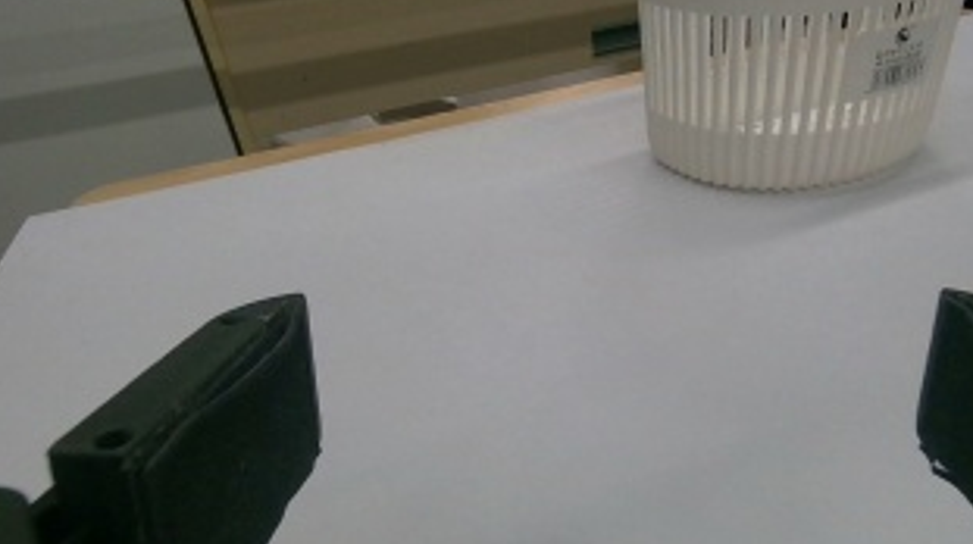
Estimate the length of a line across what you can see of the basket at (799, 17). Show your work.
True span ~ 13.7 cm
Edge pixels: (642, 48), (949, 48)
Span in pixels = 949 - 642 = 307 px
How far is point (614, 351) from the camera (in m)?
0.232
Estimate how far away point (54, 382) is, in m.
0.244
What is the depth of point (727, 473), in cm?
18.3
